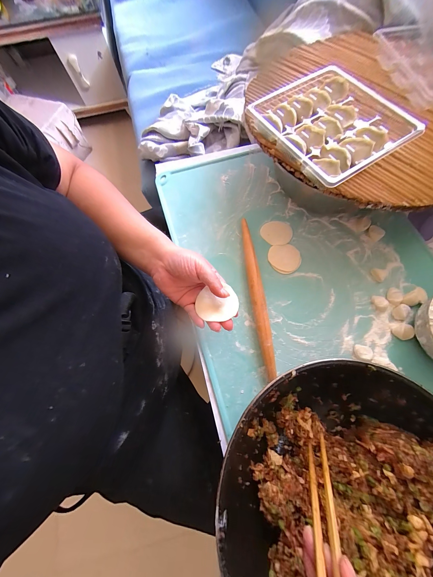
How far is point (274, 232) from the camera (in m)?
0.433
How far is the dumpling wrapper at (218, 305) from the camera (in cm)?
27.9
